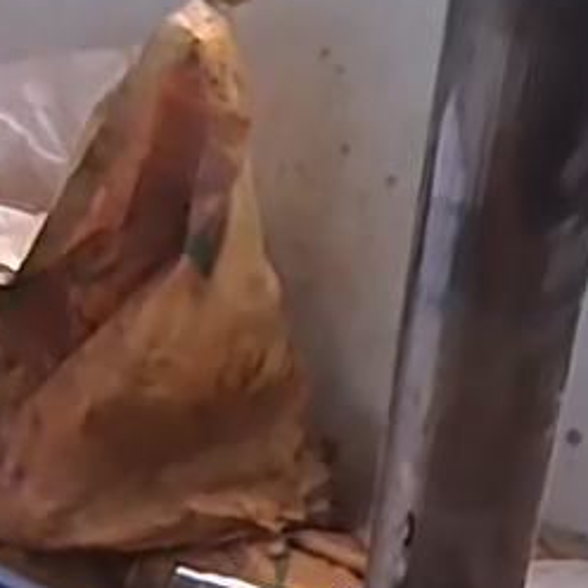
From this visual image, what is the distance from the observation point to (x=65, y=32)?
1.300 meters

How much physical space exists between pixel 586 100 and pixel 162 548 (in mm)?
818

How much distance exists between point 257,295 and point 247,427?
130 millimetres

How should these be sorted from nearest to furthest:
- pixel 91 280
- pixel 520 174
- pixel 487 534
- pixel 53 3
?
pixel 520 174, pixel 487 534, pixel 91 280, pixel 53 3

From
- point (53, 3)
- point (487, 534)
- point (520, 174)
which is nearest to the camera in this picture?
point (520, 174)

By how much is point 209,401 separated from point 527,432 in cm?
71.2

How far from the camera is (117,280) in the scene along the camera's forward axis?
1.157m

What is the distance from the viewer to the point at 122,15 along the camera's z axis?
1.275m

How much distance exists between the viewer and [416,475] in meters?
0.511

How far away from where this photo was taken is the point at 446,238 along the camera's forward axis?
18.84 inches

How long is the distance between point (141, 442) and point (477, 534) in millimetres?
707

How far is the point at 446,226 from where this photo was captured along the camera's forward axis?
18.76 inches

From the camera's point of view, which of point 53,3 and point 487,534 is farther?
point 53,3

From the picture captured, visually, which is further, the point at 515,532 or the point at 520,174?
the point at 515,532

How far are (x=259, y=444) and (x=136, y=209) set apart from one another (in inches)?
9.70

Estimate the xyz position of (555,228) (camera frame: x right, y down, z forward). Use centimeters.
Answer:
(8.9, -2.2, 45.8)

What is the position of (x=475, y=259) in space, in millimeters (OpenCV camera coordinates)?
(63, -12, 471)

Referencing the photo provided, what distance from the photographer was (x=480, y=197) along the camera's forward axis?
463 mm

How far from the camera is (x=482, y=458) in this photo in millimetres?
500

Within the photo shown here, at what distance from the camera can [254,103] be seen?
49.57 inches

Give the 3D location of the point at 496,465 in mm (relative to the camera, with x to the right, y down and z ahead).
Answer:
(75, 64, 500)

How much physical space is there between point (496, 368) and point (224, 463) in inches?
29.41

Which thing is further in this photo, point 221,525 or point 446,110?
point 221,525
